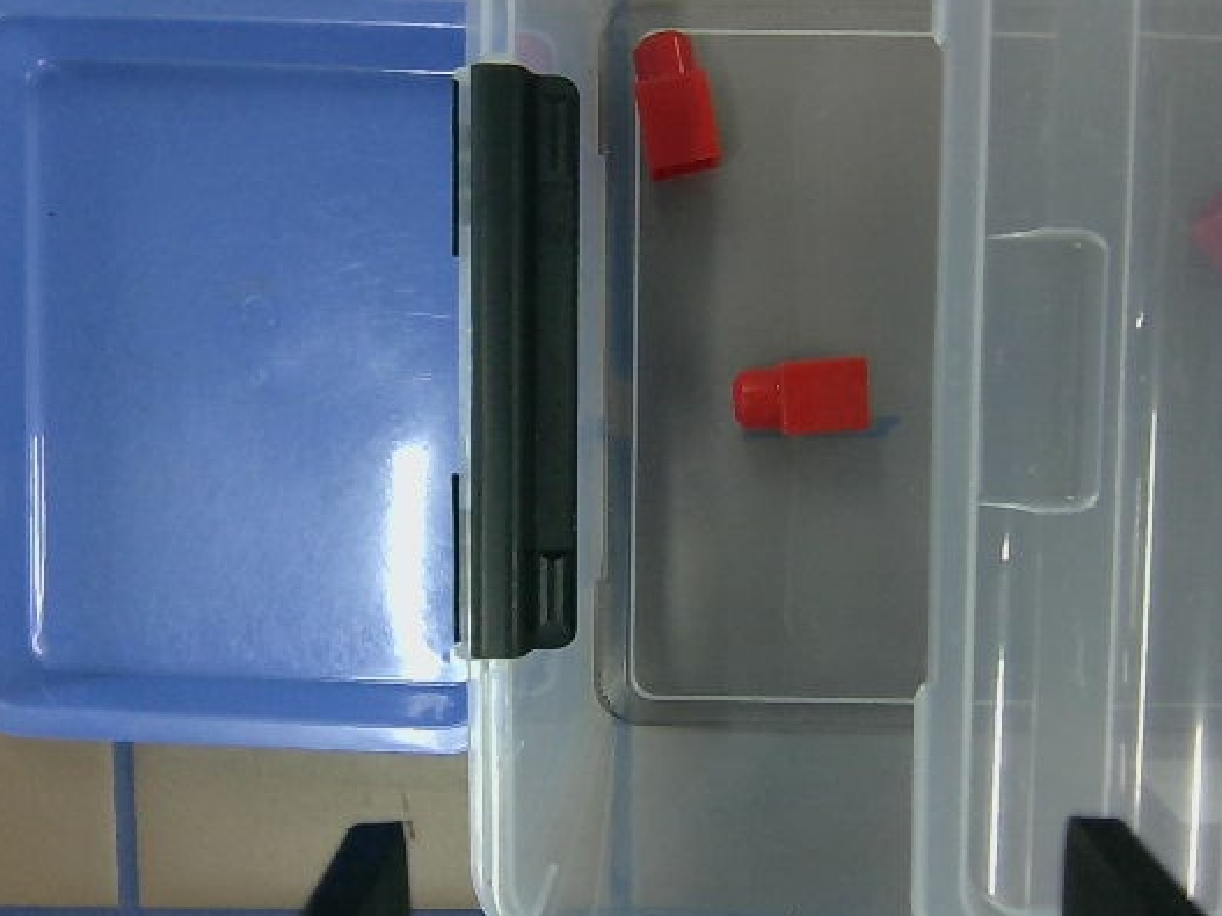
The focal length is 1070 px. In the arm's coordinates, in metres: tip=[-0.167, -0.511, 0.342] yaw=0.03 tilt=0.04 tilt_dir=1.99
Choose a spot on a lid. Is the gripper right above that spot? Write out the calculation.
Lid: pixel (198, 272)
Going straight down, the gripper lands at: (697, 515)
Offset right in the picture ≈ -0.230 m
Offset up in the picture ≈ 0.114 m
Picture right, in the arm's axes = (cos(yaw), sin(yaw)) = (cos(0.03), sin(0.03)) = (1.000, 0.030)
Picture up, in the arm's axes = (-sin(yaw), cos(yaw)) = (-0.030, 1.000)
Move = offset right * picture right + offset up * picture up = -0.230 * (1.000, 0.030) + 0.114 * (-0.030, 1.000) = (-0.233, 0.107) m
Target = tip + move = (-0.167, -0.511) + (-0.233, 0.107) = (-0.400, -0.404) m
Distance to move = sqrt((-0.233)^2 + 0.107^2) = 0.256 m
Lined up (within 0.02 m)? 0.256 >= 0.02, so no
